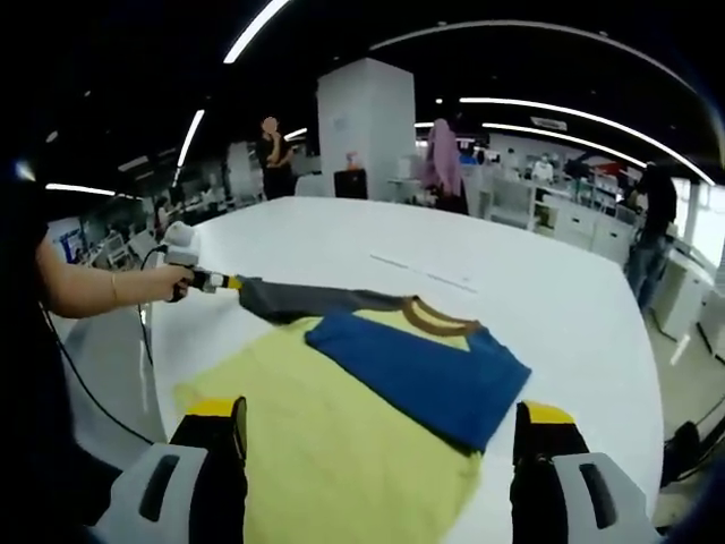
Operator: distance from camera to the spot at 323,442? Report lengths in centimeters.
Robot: Approximately 21.4 centimeters.
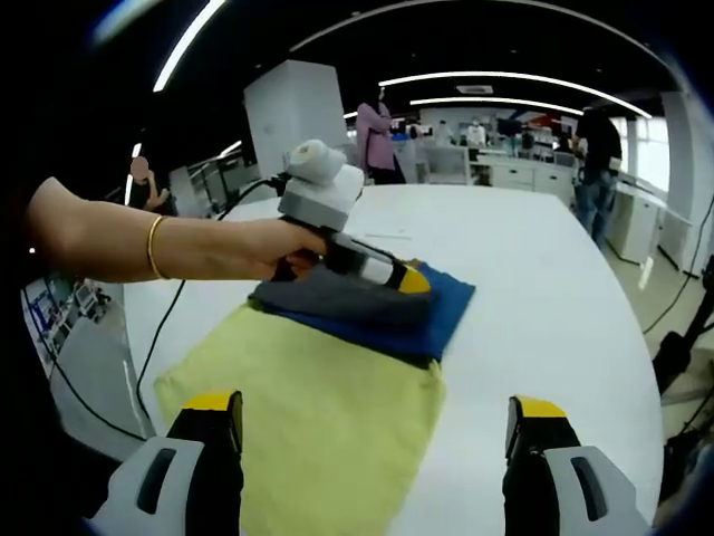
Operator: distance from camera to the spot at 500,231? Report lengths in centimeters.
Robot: Approximately 47.0 centimeters.
